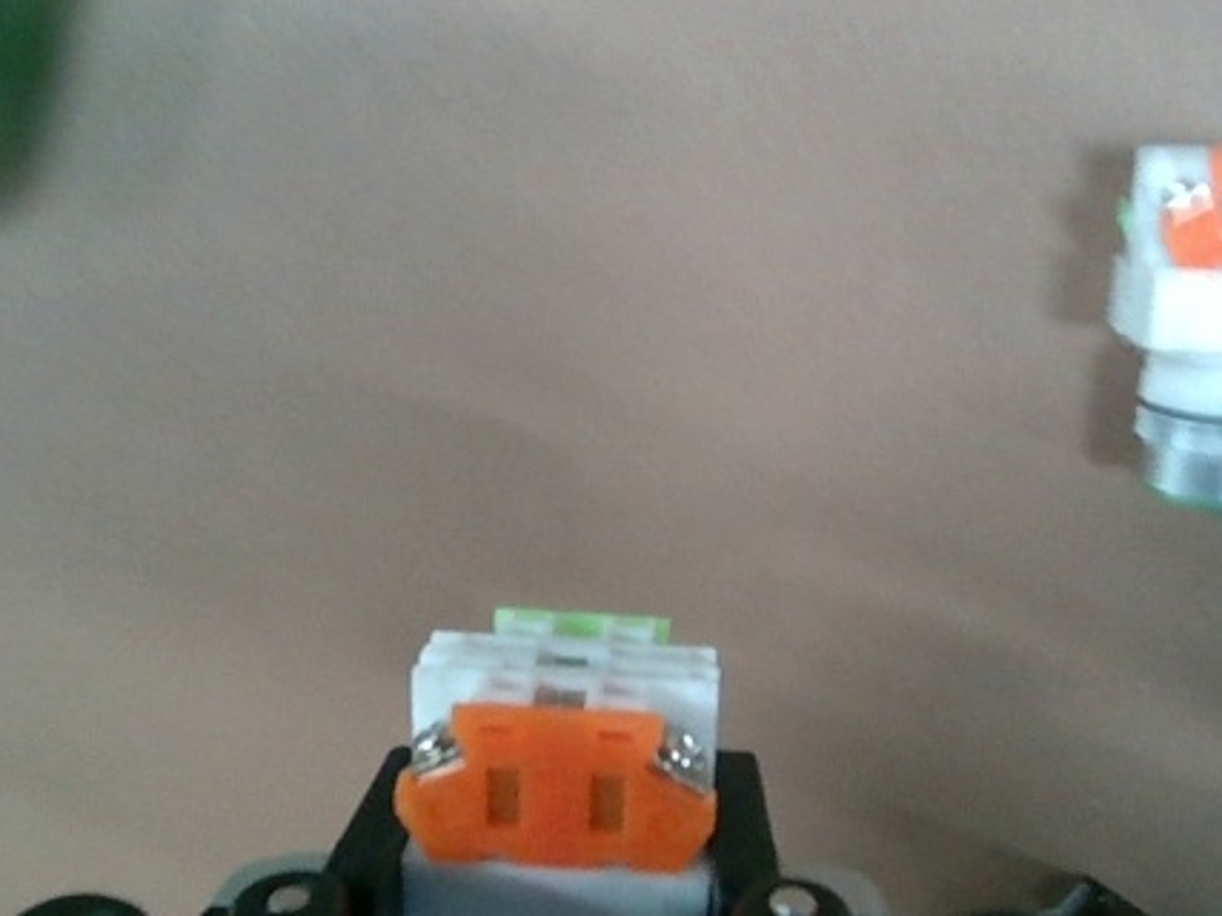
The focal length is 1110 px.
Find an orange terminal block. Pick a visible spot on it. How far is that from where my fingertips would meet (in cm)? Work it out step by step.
Where the fingertips would meet: pixel (569, 858), depth ≈ 16.4 cm
Orange terminal block: pixel (536, 782), depth ≈ 12.0 cm
Ahead = object depth - fingertip depth = 12.0 - 16.4 = -4.4 cm
Right of the fingertips ≈ -0.1 cm
Down from the fingertips ≈ -2.5 cm
Total distance = √(ahead² + right² + down²) = √((-4.4)² + (-0.1)² + (-2.5)²) = 5.1 cm
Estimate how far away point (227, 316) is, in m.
0.246
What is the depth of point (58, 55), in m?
0.237
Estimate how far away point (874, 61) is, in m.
0.209
